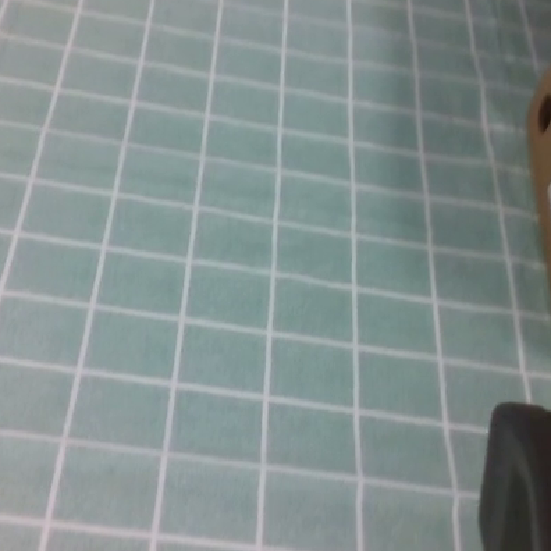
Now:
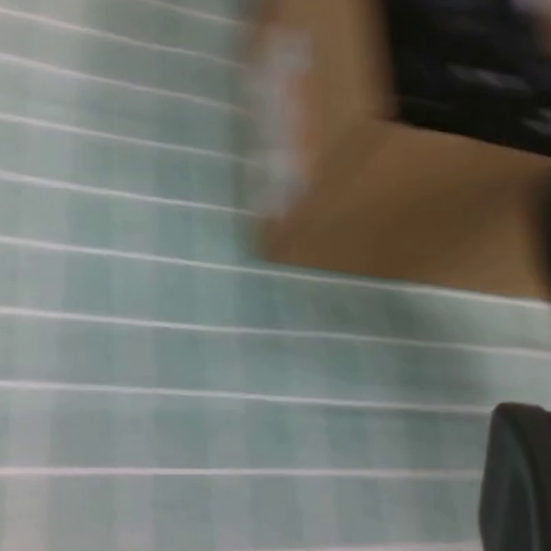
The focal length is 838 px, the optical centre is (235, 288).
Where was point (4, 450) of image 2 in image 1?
[354, 542]
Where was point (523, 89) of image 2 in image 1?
out of view
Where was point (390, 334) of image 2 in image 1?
out of view
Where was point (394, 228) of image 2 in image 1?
out of view
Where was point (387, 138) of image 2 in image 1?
out of view
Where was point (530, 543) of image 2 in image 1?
on the gripper
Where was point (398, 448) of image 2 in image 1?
out of view
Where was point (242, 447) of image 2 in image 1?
out of view
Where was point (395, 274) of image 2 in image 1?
out of view
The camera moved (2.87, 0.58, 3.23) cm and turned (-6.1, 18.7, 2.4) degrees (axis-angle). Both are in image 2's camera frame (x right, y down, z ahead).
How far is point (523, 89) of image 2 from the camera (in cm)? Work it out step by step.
In image 1: out of view, so can't triangulate
Estimated depth ~ 52.6 cm
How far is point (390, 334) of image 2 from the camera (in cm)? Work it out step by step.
In image 1: out of view, so can't triangulate
Estimated depth ~ 48.6 cm
